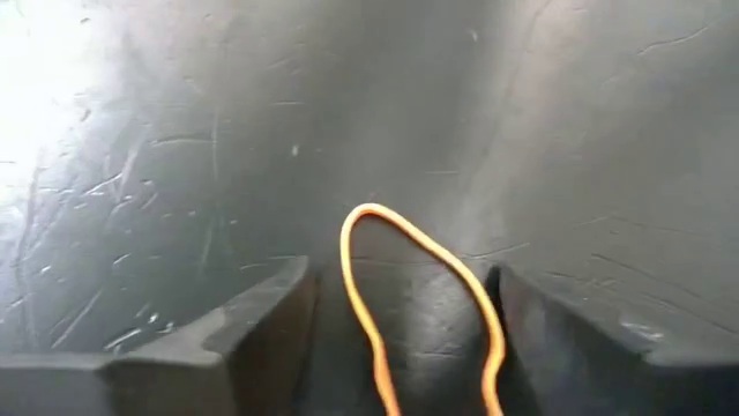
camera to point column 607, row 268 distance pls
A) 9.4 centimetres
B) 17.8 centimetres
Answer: A
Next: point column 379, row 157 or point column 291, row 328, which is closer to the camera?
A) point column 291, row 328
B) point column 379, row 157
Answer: A
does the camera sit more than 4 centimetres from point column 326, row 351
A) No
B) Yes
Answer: B
